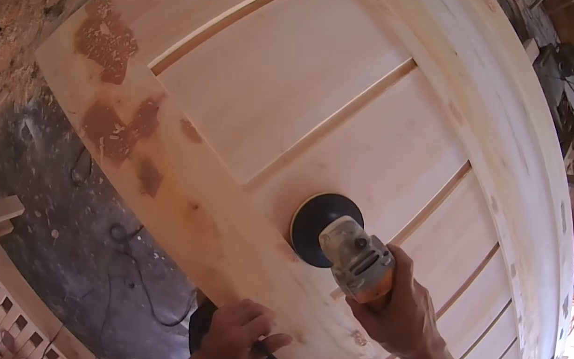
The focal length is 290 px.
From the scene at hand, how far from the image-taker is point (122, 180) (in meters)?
0.33

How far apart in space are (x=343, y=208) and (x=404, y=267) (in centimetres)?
13.6

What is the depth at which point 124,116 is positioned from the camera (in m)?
0.33

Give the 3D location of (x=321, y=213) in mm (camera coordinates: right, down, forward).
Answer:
(50, 50, 414)

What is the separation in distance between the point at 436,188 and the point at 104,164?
1.687ft

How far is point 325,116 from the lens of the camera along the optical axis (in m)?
0.40

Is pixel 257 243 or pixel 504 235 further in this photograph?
pixel 504 235

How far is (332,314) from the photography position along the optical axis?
0.42m

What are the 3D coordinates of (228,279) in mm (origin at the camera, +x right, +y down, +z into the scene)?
(-80, 136, 371)

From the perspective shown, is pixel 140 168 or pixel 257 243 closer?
pixel 140 168

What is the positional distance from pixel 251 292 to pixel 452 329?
45.7 centimetres

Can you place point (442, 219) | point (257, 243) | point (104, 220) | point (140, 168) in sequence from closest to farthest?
point (140, 168)
point (257, 243)
point (442, 219)
point (104, 220)

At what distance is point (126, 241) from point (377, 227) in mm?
1147

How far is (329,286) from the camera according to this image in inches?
16.13

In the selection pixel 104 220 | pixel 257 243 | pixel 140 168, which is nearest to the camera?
pixel 140 168

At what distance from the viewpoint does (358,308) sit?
0.32 meters

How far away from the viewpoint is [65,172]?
3.505 feet

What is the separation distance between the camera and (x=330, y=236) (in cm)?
32.6

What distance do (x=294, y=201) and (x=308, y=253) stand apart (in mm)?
82

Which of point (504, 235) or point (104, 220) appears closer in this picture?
point (504, 235)

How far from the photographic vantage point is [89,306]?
42.39 inches

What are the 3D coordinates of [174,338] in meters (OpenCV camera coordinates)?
(-0.612, 0.866, 1.304)

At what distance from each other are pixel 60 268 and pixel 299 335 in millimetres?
1373
